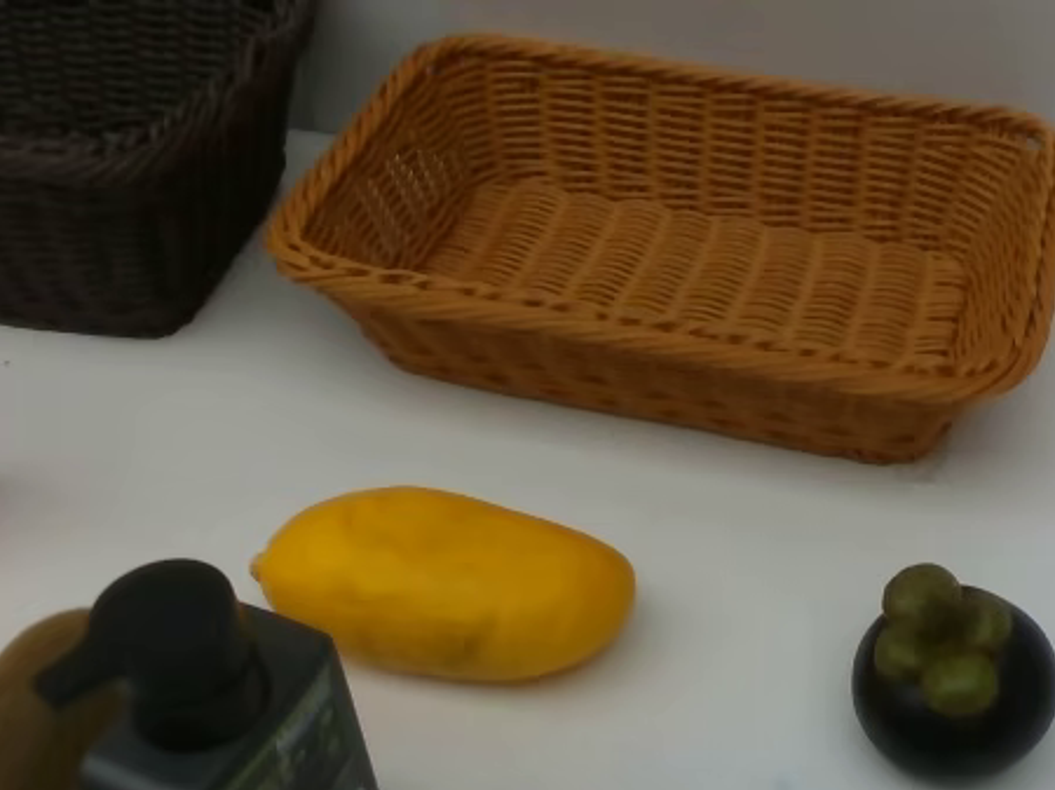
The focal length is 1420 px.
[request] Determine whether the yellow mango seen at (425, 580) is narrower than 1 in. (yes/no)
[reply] No
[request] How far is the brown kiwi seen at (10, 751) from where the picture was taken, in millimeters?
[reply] About 407 mm.
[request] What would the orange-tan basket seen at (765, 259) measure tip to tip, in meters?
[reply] close to 0.300 m
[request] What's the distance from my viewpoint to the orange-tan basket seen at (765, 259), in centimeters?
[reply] About 66.4 cm.
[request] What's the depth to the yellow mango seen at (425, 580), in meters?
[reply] Its depth is about 0.454 m.
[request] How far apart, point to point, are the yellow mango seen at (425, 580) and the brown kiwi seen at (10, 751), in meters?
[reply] Around 0.127 m, point to point.
